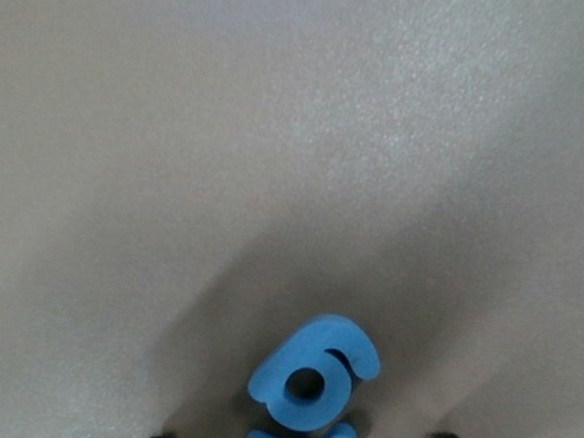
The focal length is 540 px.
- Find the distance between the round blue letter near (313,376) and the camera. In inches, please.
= 5.9
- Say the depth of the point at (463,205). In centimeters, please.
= 14.3
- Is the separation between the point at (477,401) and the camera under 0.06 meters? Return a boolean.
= false
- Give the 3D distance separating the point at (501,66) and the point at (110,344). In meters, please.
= 0.132
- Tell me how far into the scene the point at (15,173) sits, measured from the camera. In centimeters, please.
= 15.4
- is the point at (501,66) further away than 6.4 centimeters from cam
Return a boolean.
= true
